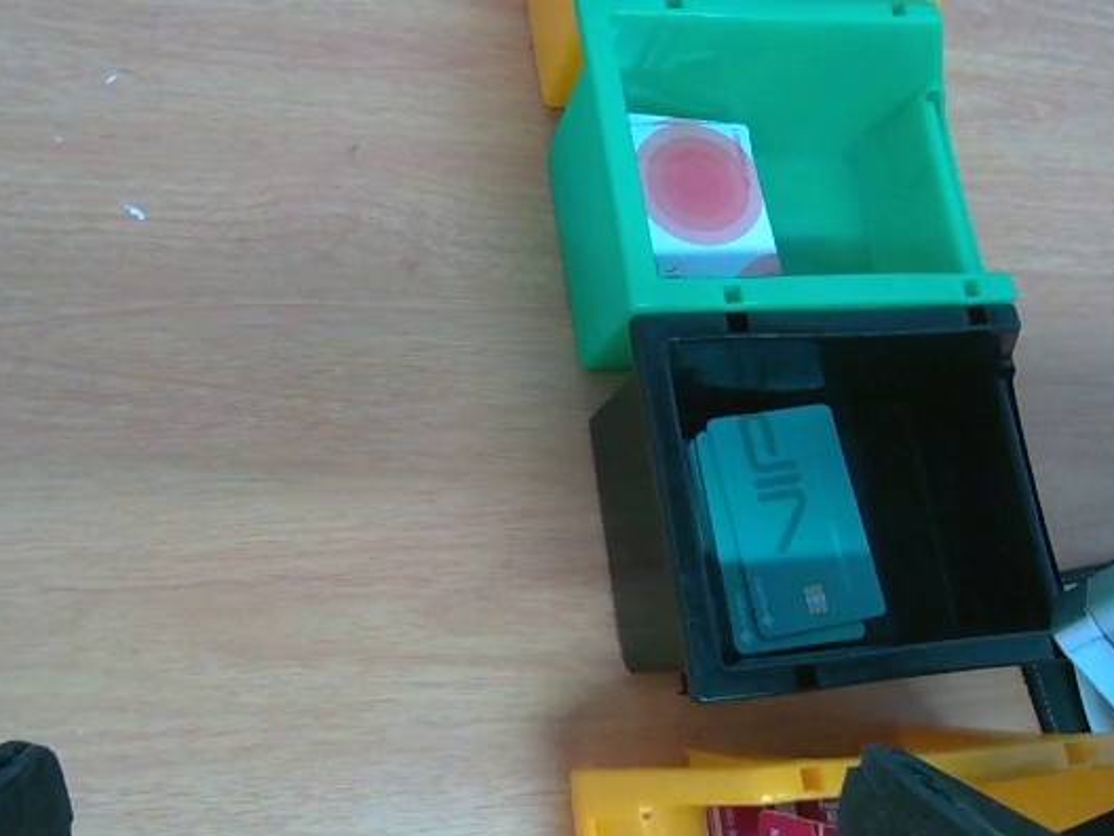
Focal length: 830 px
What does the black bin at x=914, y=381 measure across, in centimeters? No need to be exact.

Roughly 16cm.

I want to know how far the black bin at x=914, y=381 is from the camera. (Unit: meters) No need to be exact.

Roughly 0.32m.

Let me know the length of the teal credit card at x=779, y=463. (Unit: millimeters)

Roughly 85mm.

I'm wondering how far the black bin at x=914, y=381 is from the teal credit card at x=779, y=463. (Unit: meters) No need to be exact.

Roughly 0.06m.

